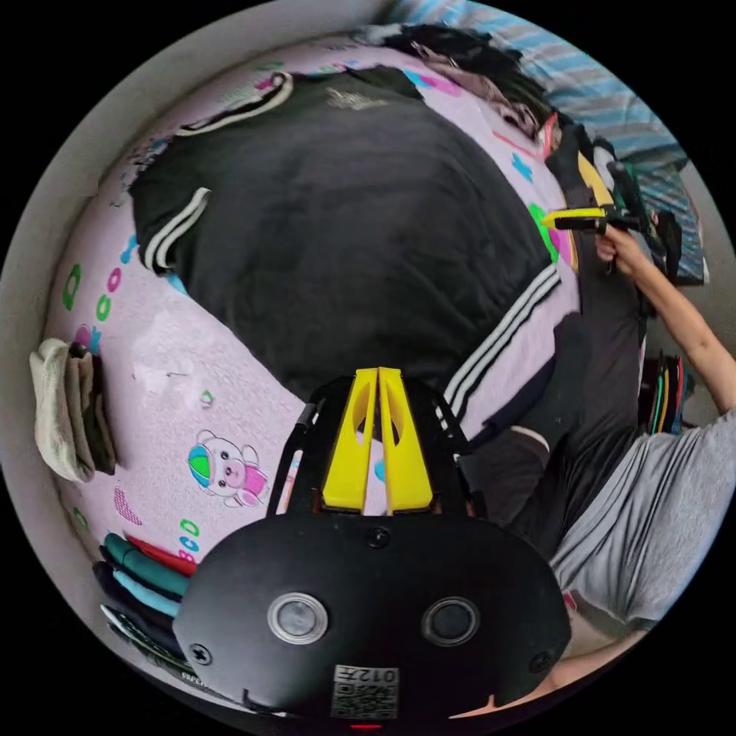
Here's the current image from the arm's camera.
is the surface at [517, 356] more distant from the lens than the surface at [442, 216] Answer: Yes
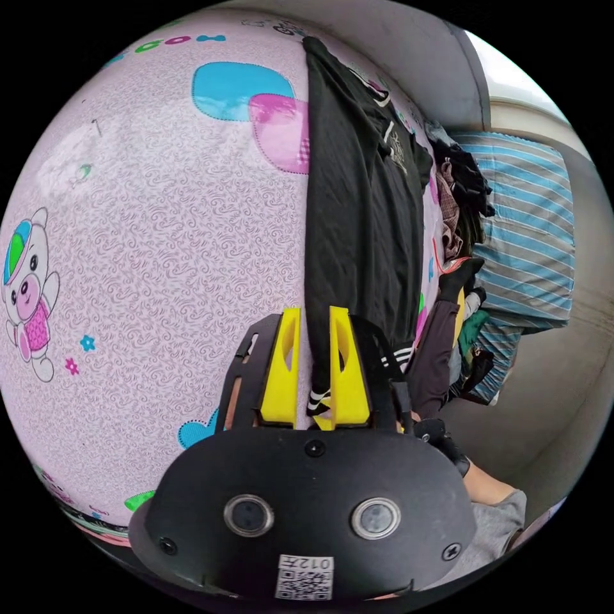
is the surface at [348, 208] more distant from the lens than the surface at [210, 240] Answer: Yes
